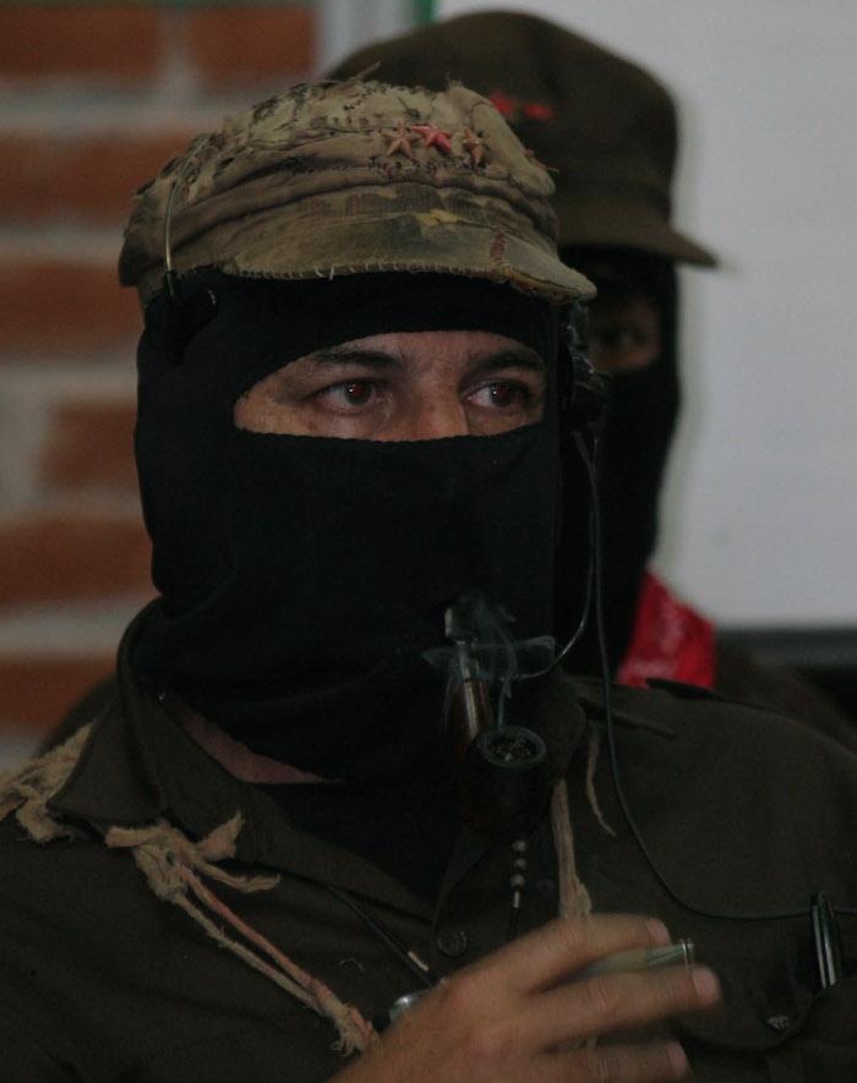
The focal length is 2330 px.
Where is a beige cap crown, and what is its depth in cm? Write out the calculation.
Position in the image: (354, 193)
Edge pixels: (137, 197), (552, 190)
Size in the image = √((552 - 137)² + (197 - 190)²) = 415 px
Physical size ≈ 17.2 cm
Depth = focal length · physical size / size in the image = 2330 · 17.2 / 415 = 96.6 cm
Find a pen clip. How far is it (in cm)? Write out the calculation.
Position in the image: (827, 940)
Edge pixels: (819, 891), (829, 988)
Size in the image = √((829 - 819)² + (988 - 891)²) = 98 px
Physical size ≈ 3.9 cm
Depth = focal length · physical size / size in the image = 2330 · 3.9 / 98 = 92.7 cm
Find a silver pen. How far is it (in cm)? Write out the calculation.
Position in the image: (591, 969)
Edge pixels: (391, 1006), (694, 950)
Size in the image = √((694 - 391)² + (1006 - 950)²) = 308 px
Physical size ≈ 11.1 cm
Depth = focal length · physical size / size in the image = 2330 · 11.1 / 308 = 84.0 cm
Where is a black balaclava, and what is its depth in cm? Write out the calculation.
Position in the image: (331, 525)
Edge pixels: (312, 767), (349, 279)
Size in the image = √((349 - 312)² + (767 - 279)²) = 489 px
Physical size ≈ 19.9 cm
Depth = focal length · physical size / size in the image = 2330 · 19.9 / 489 = 94.8 cm
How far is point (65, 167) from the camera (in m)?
1.238
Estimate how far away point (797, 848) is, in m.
0.993
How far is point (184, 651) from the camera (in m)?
0.961
